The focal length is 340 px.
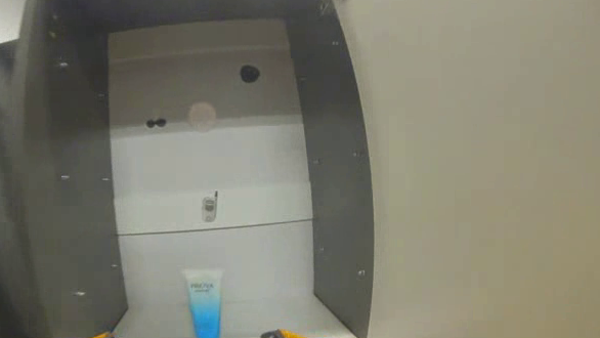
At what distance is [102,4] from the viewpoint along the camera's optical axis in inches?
15.43

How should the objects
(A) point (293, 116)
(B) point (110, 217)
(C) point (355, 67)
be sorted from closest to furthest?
1. (C) point (355, 67)
2. (B) point (110, 217)
3. (A) point (293, 116)

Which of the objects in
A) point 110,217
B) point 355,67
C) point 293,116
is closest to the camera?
point 355,67

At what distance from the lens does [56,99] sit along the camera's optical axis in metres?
0.31

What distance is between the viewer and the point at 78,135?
14.90 inches

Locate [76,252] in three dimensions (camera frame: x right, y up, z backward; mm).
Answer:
(-268, -117, -331)

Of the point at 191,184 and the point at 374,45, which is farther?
the point at 191,184

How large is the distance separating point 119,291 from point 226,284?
192 mm

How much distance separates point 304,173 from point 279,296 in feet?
0.86

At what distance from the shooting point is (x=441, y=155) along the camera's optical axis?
9.46 inches

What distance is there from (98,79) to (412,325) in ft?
1.95

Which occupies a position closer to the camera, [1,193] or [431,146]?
[431,146]

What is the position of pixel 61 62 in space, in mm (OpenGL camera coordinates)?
(-287, 166, -329)

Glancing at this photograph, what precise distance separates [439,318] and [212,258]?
41.9 cm

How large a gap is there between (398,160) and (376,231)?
0.327 ft

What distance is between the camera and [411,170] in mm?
285

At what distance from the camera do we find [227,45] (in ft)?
2.00

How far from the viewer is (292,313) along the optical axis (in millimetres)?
500

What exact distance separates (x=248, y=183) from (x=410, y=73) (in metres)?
0.39

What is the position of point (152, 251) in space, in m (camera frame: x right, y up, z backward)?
(-0.251, -0.164, -0.522)

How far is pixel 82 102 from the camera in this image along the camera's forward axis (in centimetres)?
40.1

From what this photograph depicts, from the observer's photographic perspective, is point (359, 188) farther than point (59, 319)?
Yes

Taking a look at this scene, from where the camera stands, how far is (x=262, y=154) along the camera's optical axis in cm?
59.4
